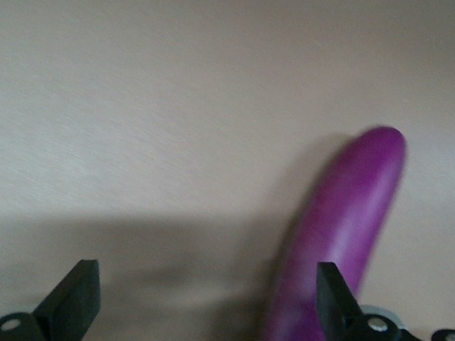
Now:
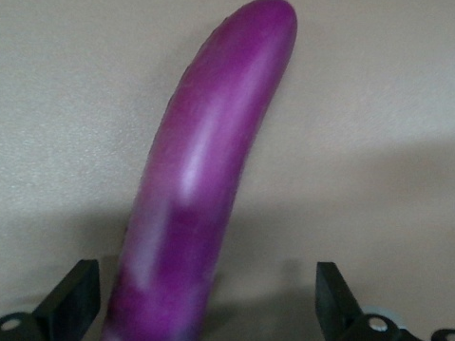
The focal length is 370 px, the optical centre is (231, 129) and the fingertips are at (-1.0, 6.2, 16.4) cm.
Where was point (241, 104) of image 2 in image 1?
[370, 211]
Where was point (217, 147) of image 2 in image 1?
[353, 240]
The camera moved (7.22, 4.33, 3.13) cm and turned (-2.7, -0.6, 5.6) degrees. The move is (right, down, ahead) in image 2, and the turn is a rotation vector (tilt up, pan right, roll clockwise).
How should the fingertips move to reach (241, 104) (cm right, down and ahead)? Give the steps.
In image 1: (370, 211)
Lens distortion: small
Corrected for the turn = (370, 211) rotated by (2.7, 0.6, -5.6) degrees = (380, 179)
Parallax in x = 380 - 241 = 139 px
Pixels from centre = 380 - 231 = 149 px
Depth = (focal length * move right - pixels from centre * move ahead) / parallax = (370 * 7.22 - 149 * 3.13) / 139 = (2671.4 - 466.37) / 139 = 2205.03 / 139 = 15.9 cm
Right of the camera = (x - centre x) * depth / focal length = (241 - 231) * 15.9 / 370 = 0.4 cm
Down from the camera = (y - centre y) * depth / focal length = (104 - 129) * 15.9 / 370 = -1.1 cm
Offset = (right, down, depth) - fingertips = (0.4, -1.1, 15.9) - (-1.0, 6.2, 16.4) = (1.4, -7.3, -0.5) cm
If I closed now, would that point be between the fingertips? no
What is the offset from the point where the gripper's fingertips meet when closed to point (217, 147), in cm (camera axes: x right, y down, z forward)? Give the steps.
In image 1: (353, 240)
Lens distortion: small
Corrected for the turn = (353, 240) rotated by (2.7, 0.6, -5.6) degrees = (365, 209)
Parallax in x = 365 - 217 = 148 px
Pixels from centre = 365 - 231 = 134 px
Depth = (focal length * move right - pixels from centre * move ahead) / parallax = (370 * 7.22 - 134 * 3.13) / 148 = (2671.4 - 419.42) / 148 = 2251.98 / 148 = 15.2 cm
Right of the camera = (x - centre x) * depth / focal length = (217 - 231) * 15.2 / 370 = -0.6 cm
Down from the camera = (y - centre y) * depth / focal length = (147 - 129) * 15.2 / 370 = 0.7 cm
Offset = (right, down, depth) - fingertips = (-0.6, 0.7, 15.2) - (-1.0, 6.2, 16.4) = (0.4, -5.5, -1.2) cm
If I closed now, would that point be between the fingertips? no
